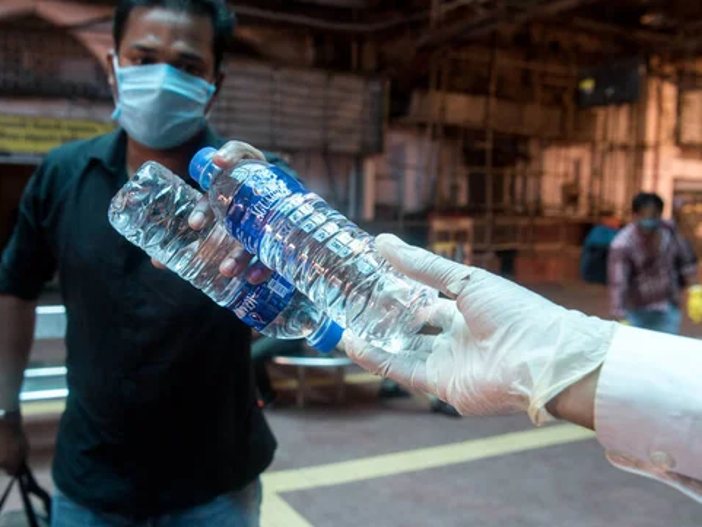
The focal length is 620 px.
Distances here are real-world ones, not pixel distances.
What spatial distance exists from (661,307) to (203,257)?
4.28 metres

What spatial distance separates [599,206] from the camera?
647 inches

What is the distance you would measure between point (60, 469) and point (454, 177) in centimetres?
1344

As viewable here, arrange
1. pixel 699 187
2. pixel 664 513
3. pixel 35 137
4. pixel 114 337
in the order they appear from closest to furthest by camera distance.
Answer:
pixel 114 337
pixel 664 513
pixel 35 137
pixel 699 187

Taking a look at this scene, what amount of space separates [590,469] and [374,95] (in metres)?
9.99

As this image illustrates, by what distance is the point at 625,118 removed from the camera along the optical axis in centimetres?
1706

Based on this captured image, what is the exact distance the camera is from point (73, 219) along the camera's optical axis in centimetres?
150

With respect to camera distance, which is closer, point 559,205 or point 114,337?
point 114,337

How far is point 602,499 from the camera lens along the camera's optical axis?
3.56 meters

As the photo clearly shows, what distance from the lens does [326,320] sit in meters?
1.22

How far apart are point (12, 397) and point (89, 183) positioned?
2.21ft

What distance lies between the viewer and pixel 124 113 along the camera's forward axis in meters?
1.67

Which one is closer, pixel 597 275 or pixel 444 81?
pixel 597 275

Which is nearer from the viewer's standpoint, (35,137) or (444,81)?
(35,137)

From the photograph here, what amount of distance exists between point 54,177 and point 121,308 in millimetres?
435

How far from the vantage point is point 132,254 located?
1451 mm

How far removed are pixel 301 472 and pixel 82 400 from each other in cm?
248

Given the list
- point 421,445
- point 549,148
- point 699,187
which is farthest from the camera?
point 699,187

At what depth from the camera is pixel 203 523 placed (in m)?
1.44

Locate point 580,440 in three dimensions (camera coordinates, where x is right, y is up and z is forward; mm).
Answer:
(1634, -1261, 4488)

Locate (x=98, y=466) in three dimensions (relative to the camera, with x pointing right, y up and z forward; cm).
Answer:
(-59, -47, 142)

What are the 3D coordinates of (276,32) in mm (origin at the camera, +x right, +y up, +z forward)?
(-1440, 4450, 11814)

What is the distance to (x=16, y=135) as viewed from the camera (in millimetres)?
9646
